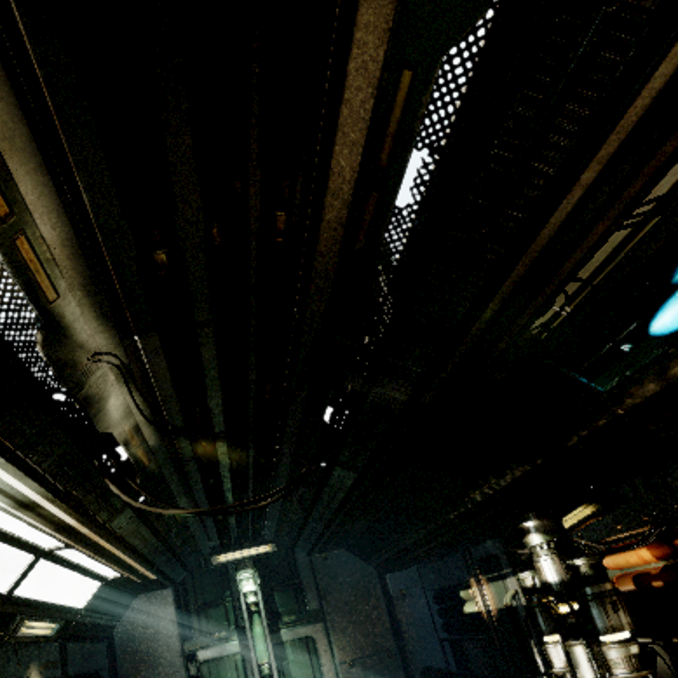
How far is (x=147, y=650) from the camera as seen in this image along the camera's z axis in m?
12.3

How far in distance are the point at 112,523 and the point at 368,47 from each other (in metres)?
6.28

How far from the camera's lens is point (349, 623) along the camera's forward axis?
13.3 meters

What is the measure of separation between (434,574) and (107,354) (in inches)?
444

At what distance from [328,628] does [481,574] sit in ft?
15.6

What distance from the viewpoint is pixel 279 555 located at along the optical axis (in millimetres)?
13950

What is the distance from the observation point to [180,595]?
13072mm

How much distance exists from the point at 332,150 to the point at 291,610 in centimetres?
1283

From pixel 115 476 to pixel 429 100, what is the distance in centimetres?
505

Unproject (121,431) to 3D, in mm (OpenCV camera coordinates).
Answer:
(-2237, 955, 5428)

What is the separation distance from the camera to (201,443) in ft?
20.5

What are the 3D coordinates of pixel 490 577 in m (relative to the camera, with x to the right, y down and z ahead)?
(2.88, 4.62, 10.42)

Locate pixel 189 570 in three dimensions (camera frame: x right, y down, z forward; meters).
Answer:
(-3.86, 5.96, 13.26)

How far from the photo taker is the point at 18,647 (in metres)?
7.32

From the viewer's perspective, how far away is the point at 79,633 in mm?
10020

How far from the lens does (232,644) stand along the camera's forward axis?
41.5 feet

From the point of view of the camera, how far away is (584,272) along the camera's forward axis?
5.33m

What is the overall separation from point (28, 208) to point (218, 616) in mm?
12667
